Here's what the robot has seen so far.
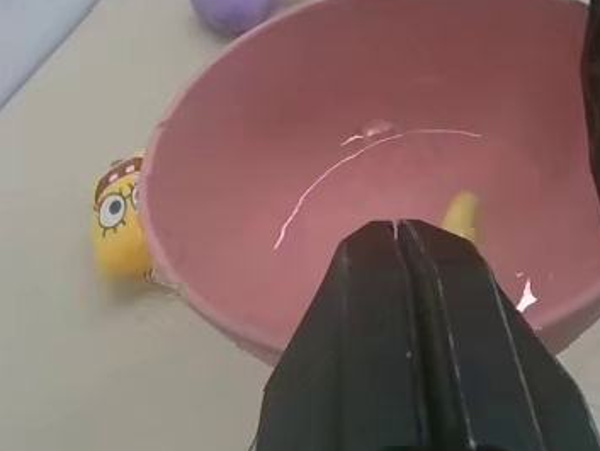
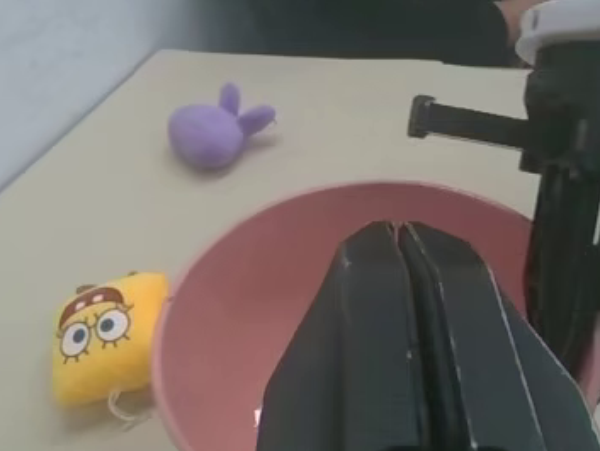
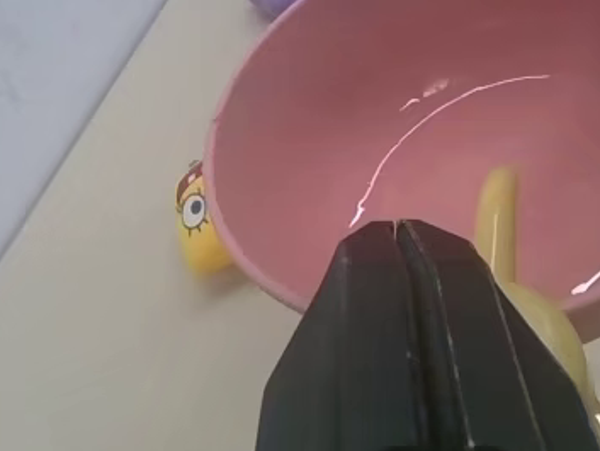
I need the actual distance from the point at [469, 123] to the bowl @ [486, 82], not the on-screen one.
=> Roughly 0.6 in.
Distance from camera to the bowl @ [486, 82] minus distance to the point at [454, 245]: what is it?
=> Roughly 4.9 in.
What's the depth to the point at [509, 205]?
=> Roughly 4.4 in.
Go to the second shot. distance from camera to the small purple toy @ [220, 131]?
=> Roughly 23.3 in.
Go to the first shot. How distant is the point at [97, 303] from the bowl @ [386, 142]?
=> Roughly 9.6 in.
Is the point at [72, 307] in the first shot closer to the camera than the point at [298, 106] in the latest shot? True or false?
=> False.
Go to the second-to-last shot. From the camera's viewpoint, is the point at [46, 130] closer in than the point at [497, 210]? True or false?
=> False.
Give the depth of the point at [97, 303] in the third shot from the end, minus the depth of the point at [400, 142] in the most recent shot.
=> 7.4 in.
